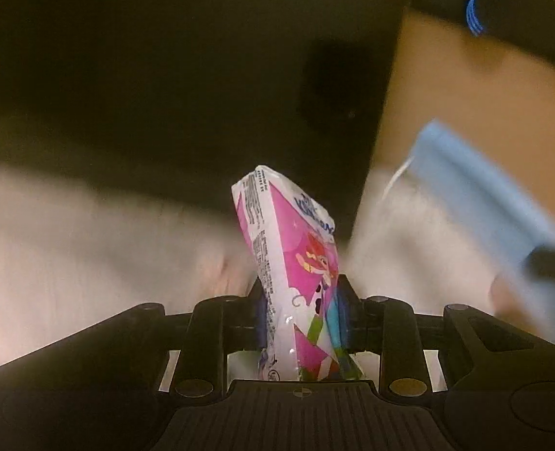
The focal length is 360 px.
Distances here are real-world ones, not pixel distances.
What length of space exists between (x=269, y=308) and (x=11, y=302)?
11.65 inches

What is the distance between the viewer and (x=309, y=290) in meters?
0.110

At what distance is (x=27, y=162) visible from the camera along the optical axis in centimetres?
36.9

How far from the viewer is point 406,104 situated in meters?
0.400

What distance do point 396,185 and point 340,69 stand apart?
0.623 feet

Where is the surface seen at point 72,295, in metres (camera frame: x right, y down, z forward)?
(-0.185, 0.066, 0.285)

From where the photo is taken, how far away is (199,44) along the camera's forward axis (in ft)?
0.901

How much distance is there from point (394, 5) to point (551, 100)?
0.295 metres

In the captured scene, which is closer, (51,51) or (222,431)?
(222,431)

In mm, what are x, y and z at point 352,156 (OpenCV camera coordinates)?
(64, -58, 299)

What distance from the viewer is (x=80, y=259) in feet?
1.033

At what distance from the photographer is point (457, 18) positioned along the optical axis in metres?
0.321

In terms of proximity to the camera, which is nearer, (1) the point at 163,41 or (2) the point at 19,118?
(1) the point at 163,41

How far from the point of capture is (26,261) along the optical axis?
298 millimetres

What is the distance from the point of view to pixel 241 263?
0.319 m

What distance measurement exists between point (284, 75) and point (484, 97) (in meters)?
0.272

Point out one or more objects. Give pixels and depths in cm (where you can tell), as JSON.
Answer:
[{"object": "pink tissue pack", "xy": [295, 258]}, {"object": "large dark panel", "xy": [154, 35], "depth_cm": 27.6}, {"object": "mask", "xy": [489, 205]}]

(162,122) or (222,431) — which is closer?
(222,431)
